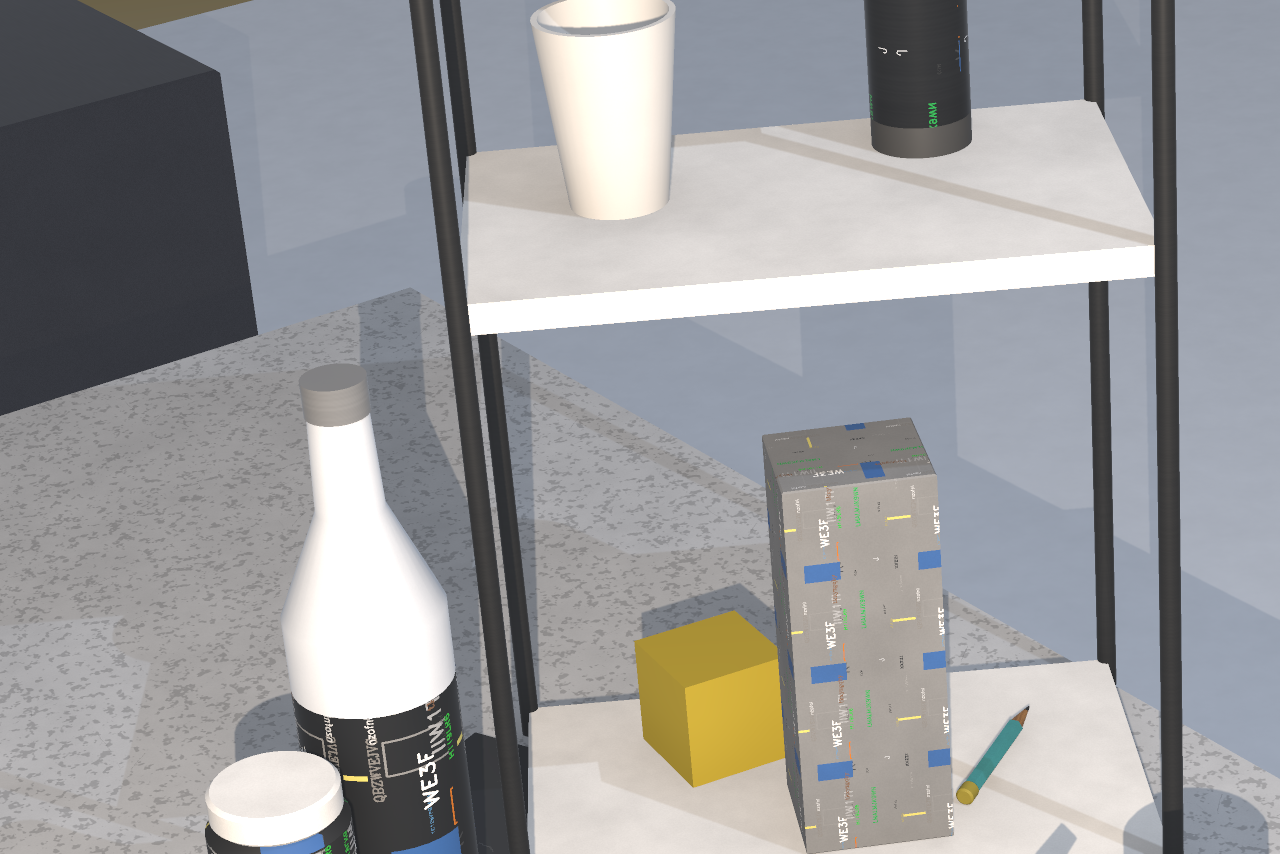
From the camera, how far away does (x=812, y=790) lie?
4.924 ft

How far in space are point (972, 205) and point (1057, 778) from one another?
31.7cm

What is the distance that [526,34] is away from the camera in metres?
5.78

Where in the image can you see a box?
(860, 633)

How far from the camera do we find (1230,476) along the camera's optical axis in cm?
390.0

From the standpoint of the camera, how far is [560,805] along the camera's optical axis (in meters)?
1.58

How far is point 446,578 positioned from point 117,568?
0.683 ft

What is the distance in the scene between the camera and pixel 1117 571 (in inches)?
145.58

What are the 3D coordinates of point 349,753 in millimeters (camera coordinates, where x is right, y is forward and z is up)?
(-131, 1408, -147)

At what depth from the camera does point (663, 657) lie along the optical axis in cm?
158.6

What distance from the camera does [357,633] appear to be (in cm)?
138.4

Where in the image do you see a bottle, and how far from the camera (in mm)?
(373,642), 1384 mm

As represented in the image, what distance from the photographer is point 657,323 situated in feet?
14.74

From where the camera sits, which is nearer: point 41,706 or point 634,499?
point 41,706

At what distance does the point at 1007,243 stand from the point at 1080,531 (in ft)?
8.09

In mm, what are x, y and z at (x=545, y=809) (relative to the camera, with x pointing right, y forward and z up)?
(-48, 1574, -193)

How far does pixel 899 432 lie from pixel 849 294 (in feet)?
0.46

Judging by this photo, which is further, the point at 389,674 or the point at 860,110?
the point at 860,110
